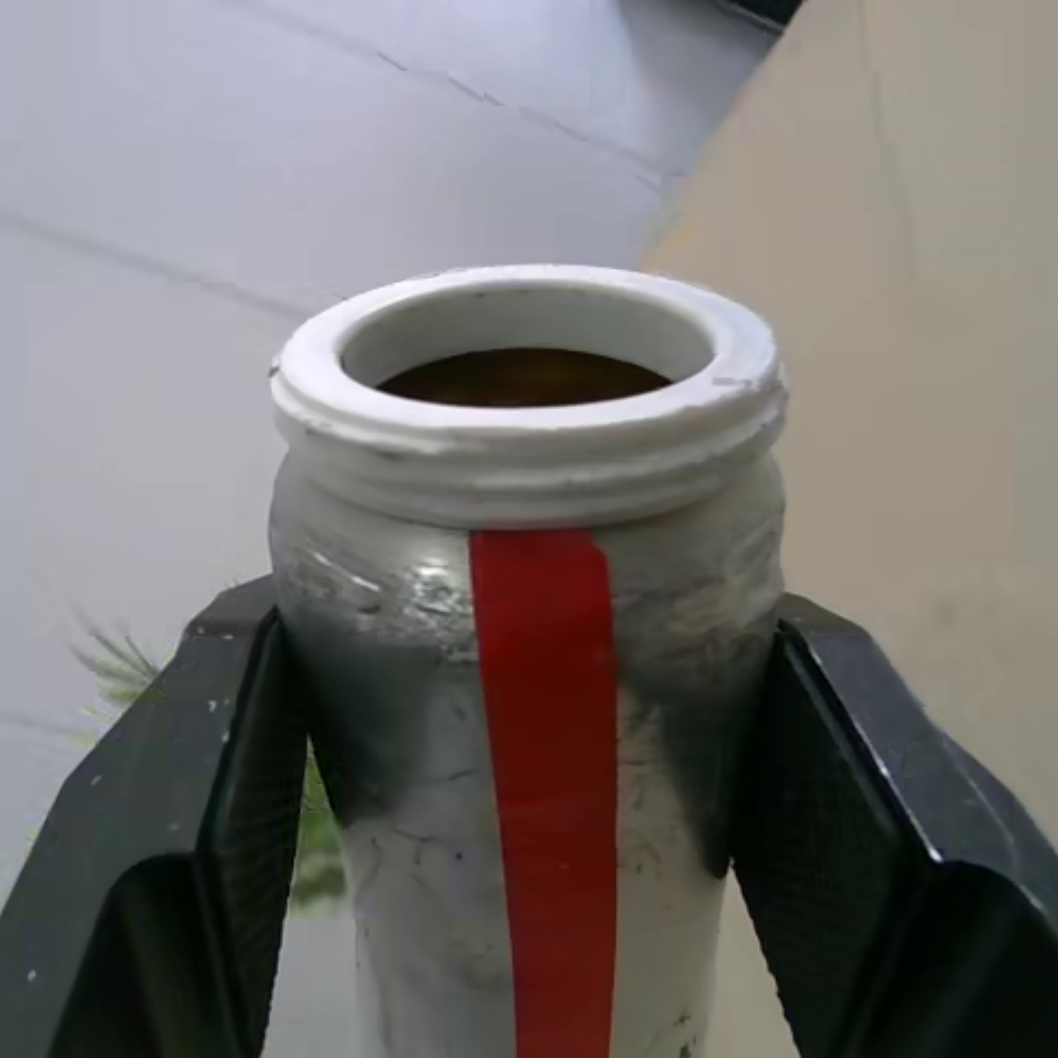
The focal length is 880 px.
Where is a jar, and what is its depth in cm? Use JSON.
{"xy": [526, 641], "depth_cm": 6.3}
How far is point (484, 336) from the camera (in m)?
0.082
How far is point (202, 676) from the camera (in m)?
0.073
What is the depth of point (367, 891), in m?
0.088
